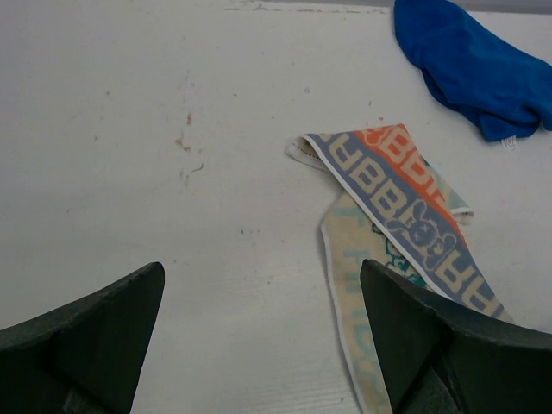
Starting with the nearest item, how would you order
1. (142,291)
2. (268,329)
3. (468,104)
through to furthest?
(142,291)
(268,329)
(468,104)

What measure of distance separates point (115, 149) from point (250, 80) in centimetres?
19.1

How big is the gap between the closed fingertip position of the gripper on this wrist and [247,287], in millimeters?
218

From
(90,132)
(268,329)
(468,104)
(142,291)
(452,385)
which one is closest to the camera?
(452,385)

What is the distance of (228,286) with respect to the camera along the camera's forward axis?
0.354m

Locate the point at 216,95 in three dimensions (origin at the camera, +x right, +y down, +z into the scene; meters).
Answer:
(-0.084, -0.146, 0.427)

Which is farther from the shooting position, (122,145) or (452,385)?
(122,145)

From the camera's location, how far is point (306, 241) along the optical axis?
0.384 metres

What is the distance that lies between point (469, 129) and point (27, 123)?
1.865 ft

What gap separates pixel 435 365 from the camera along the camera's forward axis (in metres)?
0.081

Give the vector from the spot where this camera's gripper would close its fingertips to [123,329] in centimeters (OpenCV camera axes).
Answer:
(-4.3, 1.4, -4.1)

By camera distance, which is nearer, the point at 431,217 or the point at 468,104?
the point at 431,217

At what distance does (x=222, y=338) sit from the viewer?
0.336m

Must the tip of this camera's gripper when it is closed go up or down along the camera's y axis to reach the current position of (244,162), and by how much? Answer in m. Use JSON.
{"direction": "up", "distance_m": 0.081}

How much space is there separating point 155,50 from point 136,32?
0.038m

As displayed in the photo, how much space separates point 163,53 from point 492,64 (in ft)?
1.484

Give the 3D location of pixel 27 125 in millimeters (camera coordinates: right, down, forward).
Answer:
(-285, -95, 372)

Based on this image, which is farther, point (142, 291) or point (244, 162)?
point (244, 162)

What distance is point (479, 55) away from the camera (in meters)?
0.473

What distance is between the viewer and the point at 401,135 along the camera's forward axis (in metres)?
0.444

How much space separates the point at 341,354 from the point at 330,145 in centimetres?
24.5

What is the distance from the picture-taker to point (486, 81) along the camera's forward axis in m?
0.461

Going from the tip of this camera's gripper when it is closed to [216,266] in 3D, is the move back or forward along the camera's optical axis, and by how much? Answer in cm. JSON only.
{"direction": "forward", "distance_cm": 21.0}

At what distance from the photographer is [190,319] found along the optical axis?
0.337 metres

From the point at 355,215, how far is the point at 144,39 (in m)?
0.355

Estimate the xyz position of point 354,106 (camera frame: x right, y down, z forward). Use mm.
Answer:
(100, -142, 459)

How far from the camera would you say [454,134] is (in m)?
0.474
